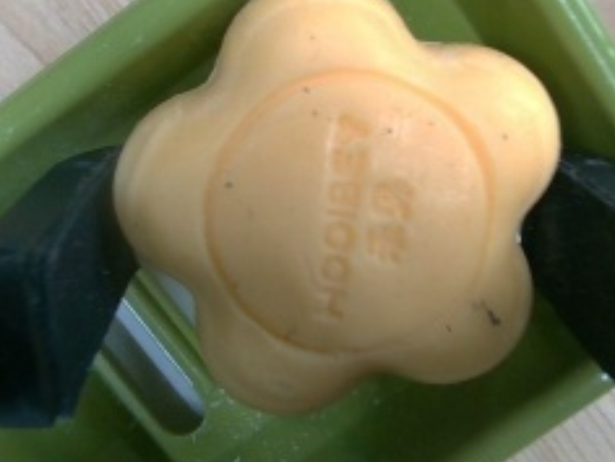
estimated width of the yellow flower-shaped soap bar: 5 centimeters
